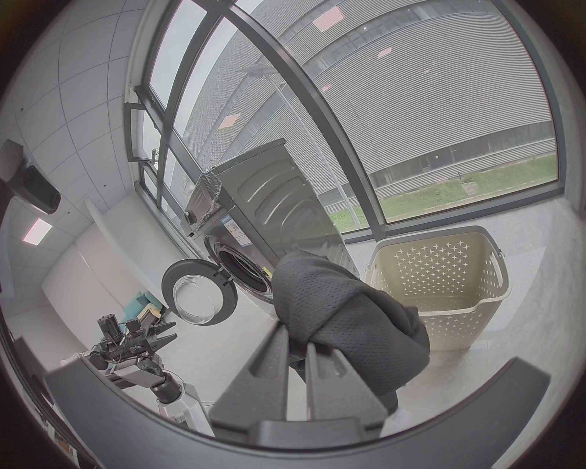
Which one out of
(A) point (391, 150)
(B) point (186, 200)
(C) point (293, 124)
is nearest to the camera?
(A) point (391, 150)

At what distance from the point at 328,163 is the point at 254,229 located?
742 millimetres

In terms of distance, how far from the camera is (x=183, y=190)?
7.029 ft

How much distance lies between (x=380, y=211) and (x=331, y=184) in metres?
0.38

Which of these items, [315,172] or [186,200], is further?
[186,200]

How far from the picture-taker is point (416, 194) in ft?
2.67

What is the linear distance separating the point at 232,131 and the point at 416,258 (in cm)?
146.4

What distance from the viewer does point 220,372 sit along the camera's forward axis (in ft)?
2.59

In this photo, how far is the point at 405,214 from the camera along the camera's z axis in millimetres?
925

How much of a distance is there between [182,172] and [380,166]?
2.33 metres

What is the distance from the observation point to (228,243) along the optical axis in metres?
0.54

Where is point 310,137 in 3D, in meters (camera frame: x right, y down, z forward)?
(0.105, -0.590, 0.879)

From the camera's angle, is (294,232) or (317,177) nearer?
(294,232)

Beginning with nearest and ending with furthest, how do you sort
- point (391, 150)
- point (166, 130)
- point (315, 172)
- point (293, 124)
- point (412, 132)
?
point (412, 132), point (391, 150), point (293, 124), point (315, 172), point (166, 130)

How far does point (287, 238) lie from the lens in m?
0.53

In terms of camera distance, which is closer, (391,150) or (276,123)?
(391,150)

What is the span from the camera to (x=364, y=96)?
62.3 cm

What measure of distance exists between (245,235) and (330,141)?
654mm

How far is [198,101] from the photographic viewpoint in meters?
1.03

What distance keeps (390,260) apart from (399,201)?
0.59 metres

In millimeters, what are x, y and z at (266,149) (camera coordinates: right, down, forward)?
(-98, -308, 529)

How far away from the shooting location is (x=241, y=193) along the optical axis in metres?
0.43

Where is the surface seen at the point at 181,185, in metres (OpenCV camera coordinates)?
(-1.721, -0.743, 2.072)
